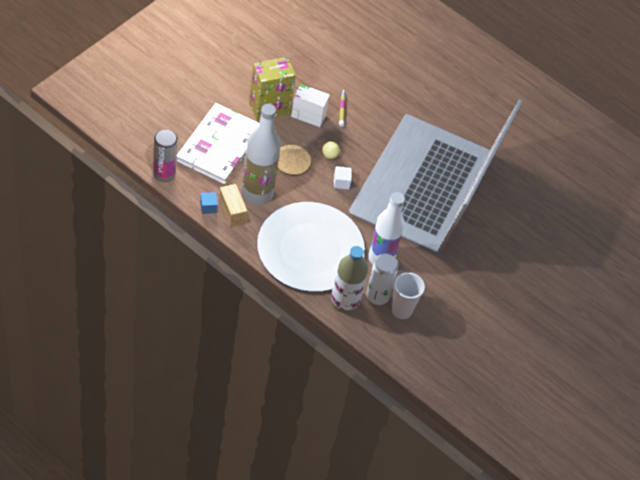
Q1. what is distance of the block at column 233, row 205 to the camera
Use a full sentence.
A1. The camera is separated from the block at column 233, row 205 by 11.1 feet.

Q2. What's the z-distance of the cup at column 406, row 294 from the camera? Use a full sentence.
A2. From the viewpoint of this photo, the cup at column 406, row 294 is 10.9 feet away.

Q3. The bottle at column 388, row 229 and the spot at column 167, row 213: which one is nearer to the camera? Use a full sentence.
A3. For the bottle at column 388, row 229 versus the spot at column 167, row 213, closer to the camera is the bottle at column 388, row 229.

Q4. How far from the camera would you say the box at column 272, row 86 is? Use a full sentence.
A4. The camera is separated from the box at column 272, row 86 by 11.5 feet.

